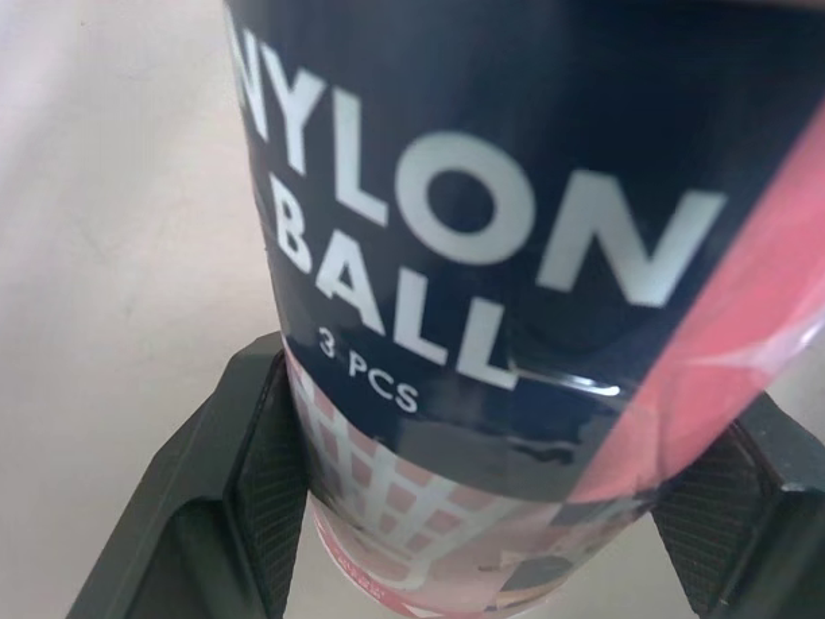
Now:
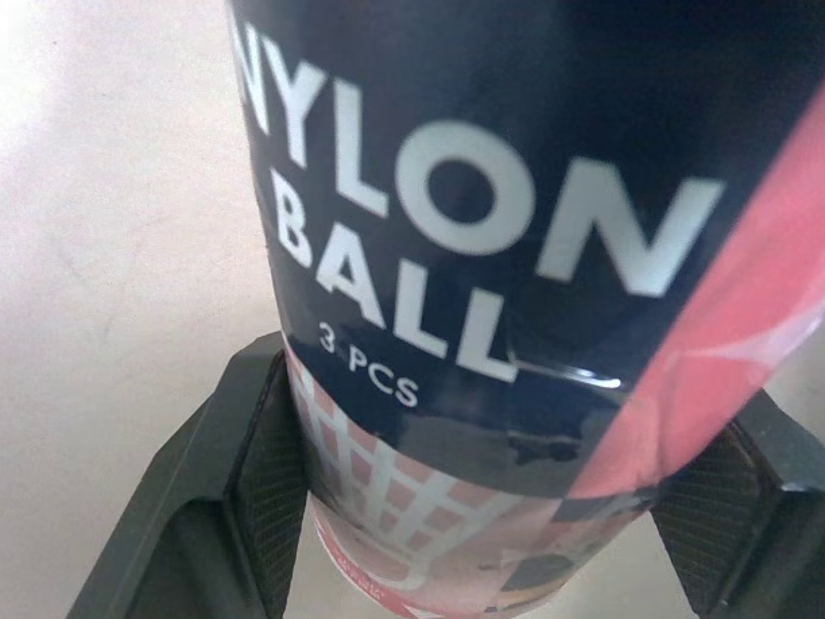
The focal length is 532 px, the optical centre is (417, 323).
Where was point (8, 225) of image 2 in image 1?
[33, 205]
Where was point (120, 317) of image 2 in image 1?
[142, 298]
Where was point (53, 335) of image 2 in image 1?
[76, 314]
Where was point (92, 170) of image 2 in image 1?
[116, 152]
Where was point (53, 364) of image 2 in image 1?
[76, 343]
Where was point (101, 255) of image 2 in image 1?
[124, 236]
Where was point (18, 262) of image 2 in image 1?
[42, 241]
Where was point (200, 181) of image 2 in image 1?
[222, 165]
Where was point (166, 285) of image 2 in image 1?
[188, 268]
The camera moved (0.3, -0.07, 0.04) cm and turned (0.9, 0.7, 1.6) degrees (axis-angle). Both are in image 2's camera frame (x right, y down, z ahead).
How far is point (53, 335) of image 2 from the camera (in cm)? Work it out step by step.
In image 1: (76, 314)
Lens distortion: small
Corrected for the turn = (76, 314) rotated by (-0.9, -0.7, -1.6) degrees = (67, 332)
Disparity in x = 67 − 53 = 14 px
Pixels from centre = 67 − 417 = -350 px
Depth = (focal length × move right − pixels from centre × move ahead) ÷ disparity = (532 × 0.3 − (-350) × 0.04) ÷ 14 = (159.6 − (-14)) ÷ 14 = 173.6 ÷ 14 = 12.4 cm
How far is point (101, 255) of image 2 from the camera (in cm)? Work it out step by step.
In image 1: (124, 236)
Lens distortion: small
Corrected for the turn = (124, 236) rotated by (-0.9, -0.7, -1.6) degrees = (114, 252)
Disparity in x = 114 − 101 = 13 px
Pixels from centre = 114 − 417 = -303 px
Depth = (focal length × move right − pixels from centre × move ahead) ÷ disparity = (532 × 0.3 − (-303) × 0.04) ÷ 13 = (159.6 − (-12.12)) ÷ 13 = 171.72 ÷ 13 = 13.2 cm
